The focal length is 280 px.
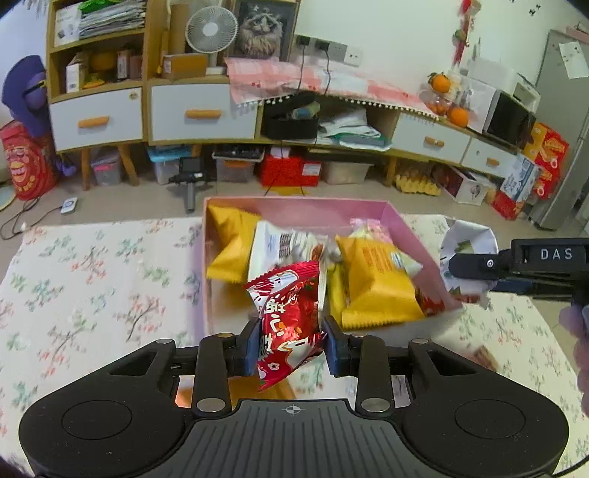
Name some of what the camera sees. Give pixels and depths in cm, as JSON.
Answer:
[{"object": "red packet", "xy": [289, 315], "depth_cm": 14.0}, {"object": "flowered tablecloth", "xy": [87, 296], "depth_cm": 23.4}, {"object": "pink box", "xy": [403, 239], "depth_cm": 35.2}]

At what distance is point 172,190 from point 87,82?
55.2 centimetres

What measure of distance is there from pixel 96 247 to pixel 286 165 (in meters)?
0.843

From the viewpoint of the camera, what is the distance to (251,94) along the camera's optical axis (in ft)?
2.719

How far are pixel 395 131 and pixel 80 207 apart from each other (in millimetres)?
1270

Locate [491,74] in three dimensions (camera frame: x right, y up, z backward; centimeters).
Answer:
(97.8, 84.5, -96.3)

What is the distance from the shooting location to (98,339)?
20.3 centimetres

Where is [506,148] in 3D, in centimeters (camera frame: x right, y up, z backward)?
(119.5, 53.3, -119.8)

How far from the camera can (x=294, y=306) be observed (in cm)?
14.3

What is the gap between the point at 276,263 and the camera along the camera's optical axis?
0.762 ft

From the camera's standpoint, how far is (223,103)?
2.721 feet

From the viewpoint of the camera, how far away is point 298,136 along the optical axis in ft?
3.190

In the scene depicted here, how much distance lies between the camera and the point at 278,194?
3.439 ft

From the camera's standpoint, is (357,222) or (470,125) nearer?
(357,222)

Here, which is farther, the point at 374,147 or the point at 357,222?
the point at 374,147

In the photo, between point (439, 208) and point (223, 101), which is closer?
point (223, 101)

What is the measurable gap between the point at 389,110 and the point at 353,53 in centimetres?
34.0

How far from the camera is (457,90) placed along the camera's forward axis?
114.7cm
